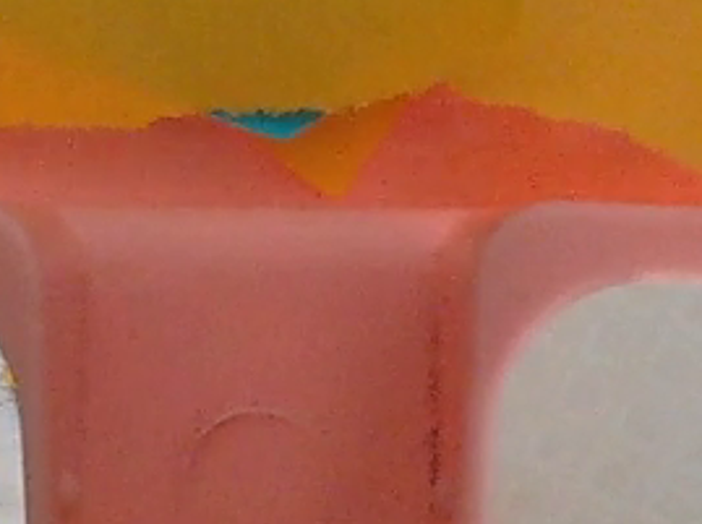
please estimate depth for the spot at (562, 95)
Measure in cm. 8.9 cm.
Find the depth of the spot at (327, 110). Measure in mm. 87 mm.
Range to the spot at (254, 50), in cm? 8.6 cm.
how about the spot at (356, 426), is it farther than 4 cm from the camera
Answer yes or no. Yes.
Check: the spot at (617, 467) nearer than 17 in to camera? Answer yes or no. No.
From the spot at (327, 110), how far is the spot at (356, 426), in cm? 3.6 cm.
